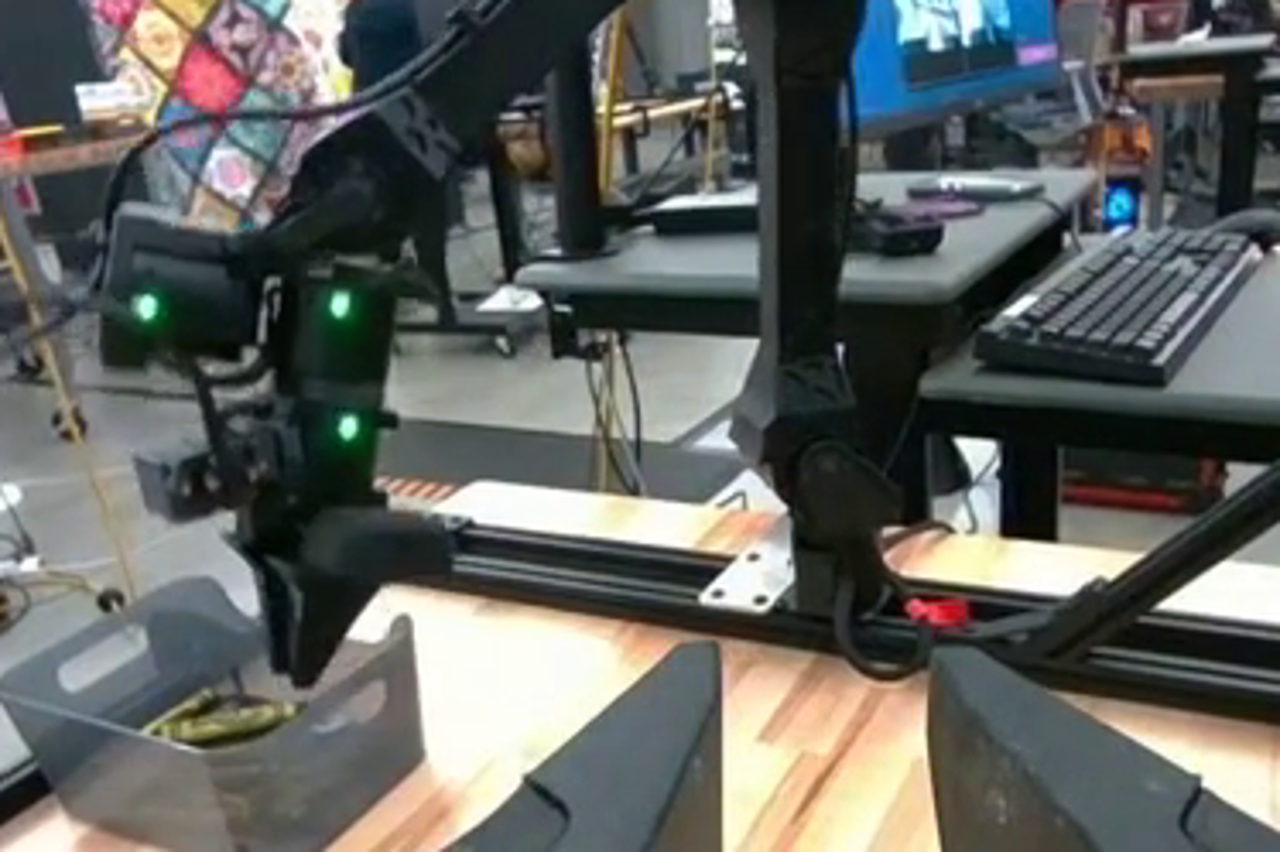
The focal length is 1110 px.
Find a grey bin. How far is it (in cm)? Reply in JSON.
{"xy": [244, 802], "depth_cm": 52.1}
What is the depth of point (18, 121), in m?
3.94
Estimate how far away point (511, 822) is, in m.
0.07
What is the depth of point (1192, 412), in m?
0.85
